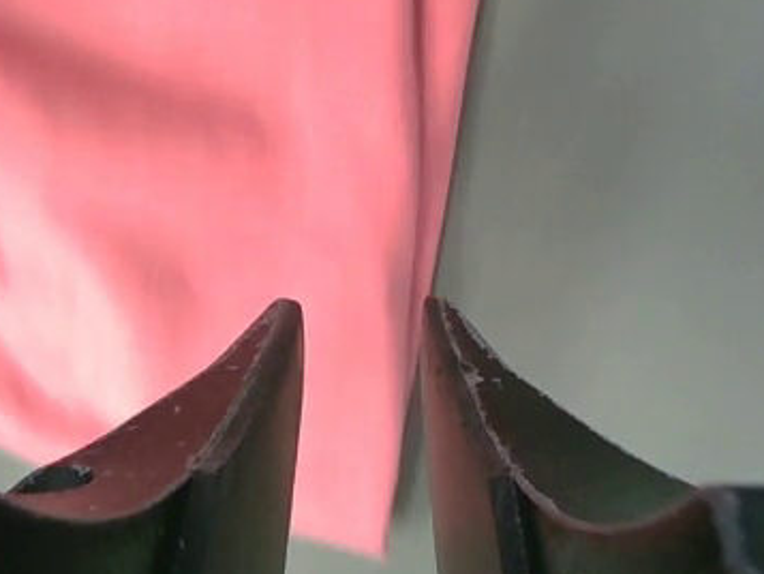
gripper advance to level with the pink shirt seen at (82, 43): 8.8cm
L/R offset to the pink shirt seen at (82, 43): Left by 7.2cm
